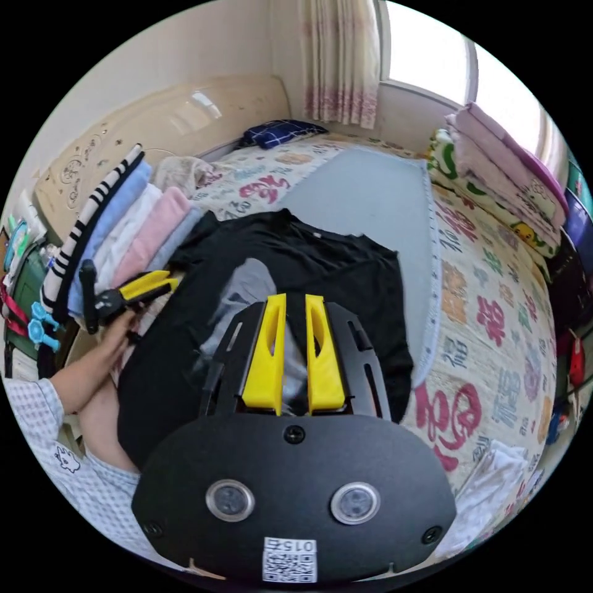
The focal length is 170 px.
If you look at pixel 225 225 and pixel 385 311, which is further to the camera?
pixel 225 225

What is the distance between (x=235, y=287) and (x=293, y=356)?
26.0 centimetres

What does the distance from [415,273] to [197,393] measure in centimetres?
72.9

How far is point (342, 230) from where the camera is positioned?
583mm

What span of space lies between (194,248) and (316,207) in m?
0.515

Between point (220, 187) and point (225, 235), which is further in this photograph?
point (220, 187)

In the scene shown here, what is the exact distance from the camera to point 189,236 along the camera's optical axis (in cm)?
59.3

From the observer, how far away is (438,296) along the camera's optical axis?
455 mm

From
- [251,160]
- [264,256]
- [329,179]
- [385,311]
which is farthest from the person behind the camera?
[251,160]

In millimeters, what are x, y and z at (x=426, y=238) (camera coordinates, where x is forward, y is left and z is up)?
(565, -535, 254)

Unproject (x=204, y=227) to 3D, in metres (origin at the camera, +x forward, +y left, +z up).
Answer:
(0.613, 0.375, 0.298)

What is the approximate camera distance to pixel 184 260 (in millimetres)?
549

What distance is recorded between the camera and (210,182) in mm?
896

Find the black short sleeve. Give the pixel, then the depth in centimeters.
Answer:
(297, 272), 49.7 centimeters

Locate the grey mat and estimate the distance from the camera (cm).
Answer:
[364, 191], 71.9 cm

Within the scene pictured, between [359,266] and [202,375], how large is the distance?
51.9 cm

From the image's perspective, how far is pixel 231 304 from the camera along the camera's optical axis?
0.461m

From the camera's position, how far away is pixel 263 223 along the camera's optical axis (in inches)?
23.79

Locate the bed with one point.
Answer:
(494, 297)

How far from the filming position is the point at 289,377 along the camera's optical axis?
1.214 ft
